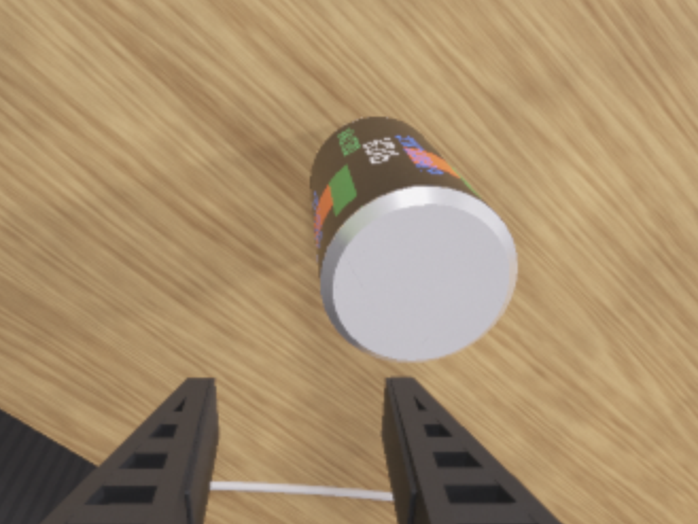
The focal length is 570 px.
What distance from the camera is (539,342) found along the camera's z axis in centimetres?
35.4

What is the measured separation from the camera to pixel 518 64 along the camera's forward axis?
28.2cm

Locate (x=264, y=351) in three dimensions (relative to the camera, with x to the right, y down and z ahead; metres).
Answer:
(-0.052, 0.054, 0.339)

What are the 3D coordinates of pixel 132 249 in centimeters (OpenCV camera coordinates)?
(-11.9, -0.7, 30.3)

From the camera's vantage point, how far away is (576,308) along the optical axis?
34.6cm

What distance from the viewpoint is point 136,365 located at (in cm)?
33.6

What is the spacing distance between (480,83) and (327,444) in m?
0.239

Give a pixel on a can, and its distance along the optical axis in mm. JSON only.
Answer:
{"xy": [406, 245], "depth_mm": 183}

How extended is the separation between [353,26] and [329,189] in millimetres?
94

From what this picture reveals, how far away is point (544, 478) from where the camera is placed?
0.403 m

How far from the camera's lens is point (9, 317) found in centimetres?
31.4

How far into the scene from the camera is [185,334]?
1.080 feet

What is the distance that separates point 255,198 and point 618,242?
0.662ft

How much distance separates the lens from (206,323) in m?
0.327
